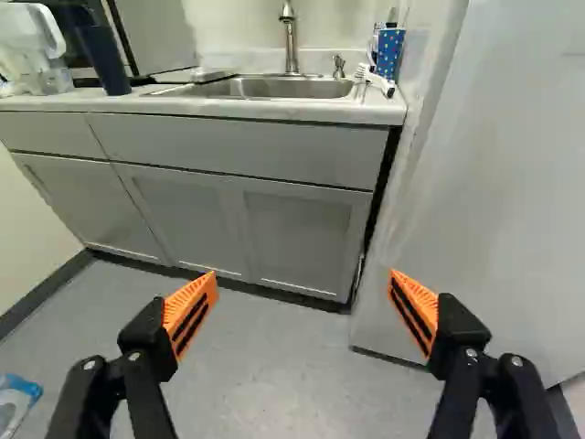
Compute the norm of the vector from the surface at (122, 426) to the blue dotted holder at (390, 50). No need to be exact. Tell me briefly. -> Estimated: 1.50 meters.
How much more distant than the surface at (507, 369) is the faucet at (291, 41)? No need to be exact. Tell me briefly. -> 0.72 meters farther.
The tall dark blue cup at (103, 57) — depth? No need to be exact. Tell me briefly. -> Somewhere near 0.56 meters.
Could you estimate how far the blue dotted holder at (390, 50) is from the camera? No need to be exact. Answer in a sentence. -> The camera is 0.72 meters from the blue dotted holder at (390, 50).
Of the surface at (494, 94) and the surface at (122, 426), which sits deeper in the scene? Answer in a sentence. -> The surface at (122, 426) is more distant.
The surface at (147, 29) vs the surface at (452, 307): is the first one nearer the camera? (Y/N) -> N
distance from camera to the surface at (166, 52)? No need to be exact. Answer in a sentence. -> It's about 0.85 meters away.
